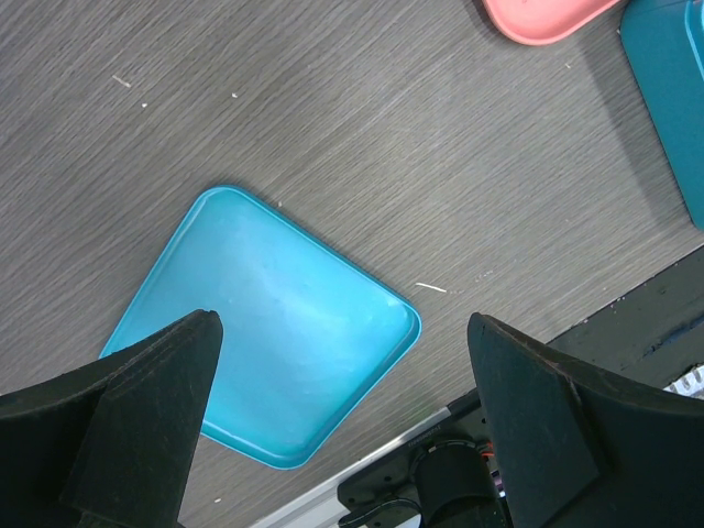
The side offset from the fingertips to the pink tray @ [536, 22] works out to 4.5 in to the right.
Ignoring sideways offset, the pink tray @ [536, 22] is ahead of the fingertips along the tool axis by 7.6 in.
